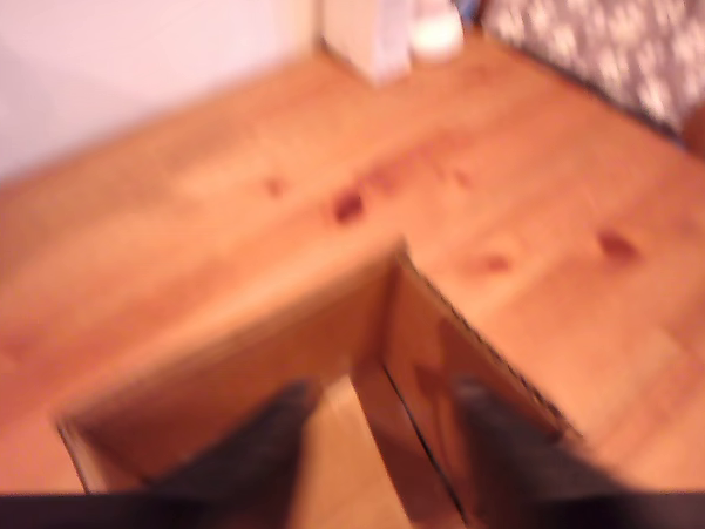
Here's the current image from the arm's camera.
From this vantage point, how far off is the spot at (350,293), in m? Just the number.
0.246

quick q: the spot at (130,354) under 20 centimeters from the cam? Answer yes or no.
No

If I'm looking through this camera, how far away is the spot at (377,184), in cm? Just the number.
48.6

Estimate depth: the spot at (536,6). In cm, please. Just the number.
58.3

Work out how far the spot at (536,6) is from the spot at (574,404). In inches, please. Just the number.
17.3

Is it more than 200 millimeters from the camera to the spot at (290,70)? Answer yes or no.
Yes

